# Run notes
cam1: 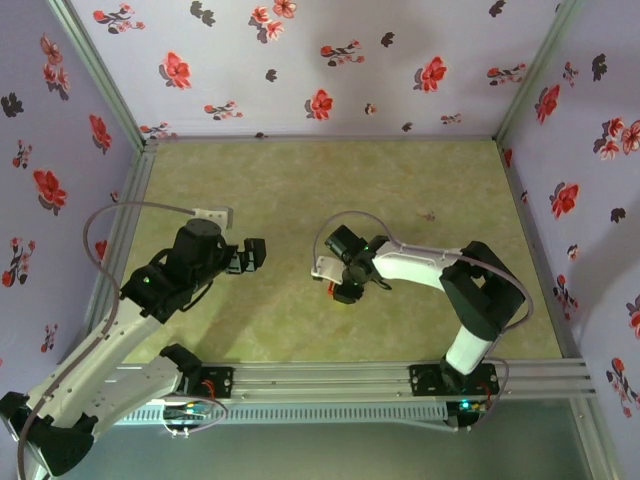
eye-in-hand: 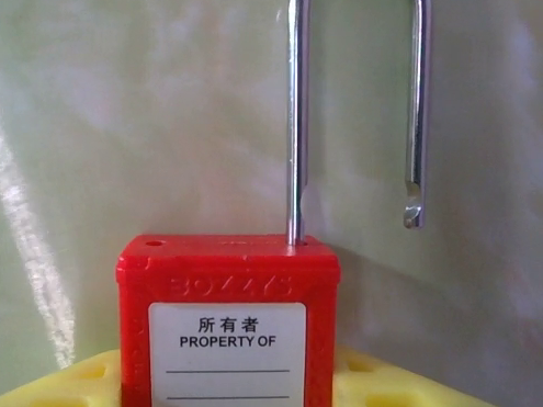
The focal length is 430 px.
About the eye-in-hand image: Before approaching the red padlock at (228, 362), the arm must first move 0.0 centimeters right and 1.7 centimeters up.
